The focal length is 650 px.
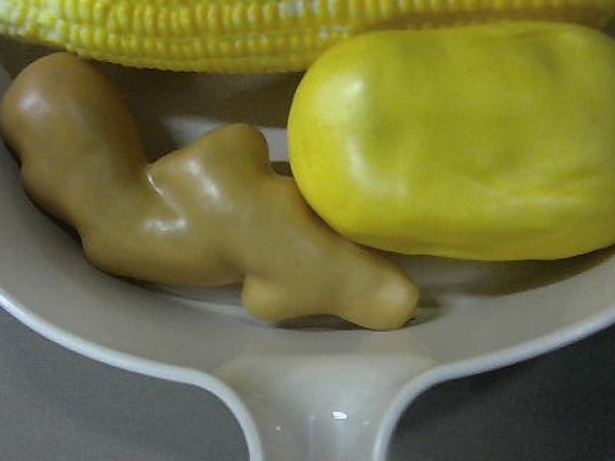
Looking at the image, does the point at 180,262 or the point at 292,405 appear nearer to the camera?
the point at 292,405

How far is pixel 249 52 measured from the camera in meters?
0.177

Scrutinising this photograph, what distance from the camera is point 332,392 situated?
0.142 m

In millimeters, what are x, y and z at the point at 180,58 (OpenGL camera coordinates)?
(-35, 47, -180)

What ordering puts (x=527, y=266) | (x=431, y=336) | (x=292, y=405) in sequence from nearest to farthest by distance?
(x=292, y=405) → (x=431, y=336) → (x=527, y=266)

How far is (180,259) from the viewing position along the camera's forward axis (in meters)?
0.176

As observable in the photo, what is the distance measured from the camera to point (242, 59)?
0.588ft

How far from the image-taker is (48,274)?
0.165m

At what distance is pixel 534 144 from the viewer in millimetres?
151

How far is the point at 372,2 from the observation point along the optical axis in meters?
0.167

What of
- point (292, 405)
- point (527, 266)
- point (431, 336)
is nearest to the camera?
point (292, 405)

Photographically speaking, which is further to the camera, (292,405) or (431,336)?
(431,336)

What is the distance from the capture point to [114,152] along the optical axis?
0.179 metres

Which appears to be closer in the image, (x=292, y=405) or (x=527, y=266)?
(x=292, y=405)

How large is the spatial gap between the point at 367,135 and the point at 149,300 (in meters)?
0.078

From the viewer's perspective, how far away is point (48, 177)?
0.178m

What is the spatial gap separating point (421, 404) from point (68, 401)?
11.7 cm

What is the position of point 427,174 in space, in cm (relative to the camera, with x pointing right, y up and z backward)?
(2.8, 1.3, -15.3)

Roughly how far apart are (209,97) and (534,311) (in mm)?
117

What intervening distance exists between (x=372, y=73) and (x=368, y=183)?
2.5 cm

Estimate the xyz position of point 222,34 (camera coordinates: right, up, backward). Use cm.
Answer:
(-2.3, 5.2, -17.4)

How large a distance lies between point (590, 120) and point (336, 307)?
0.247 feet

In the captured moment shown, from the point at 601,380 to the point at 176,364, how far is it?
0.408 ft
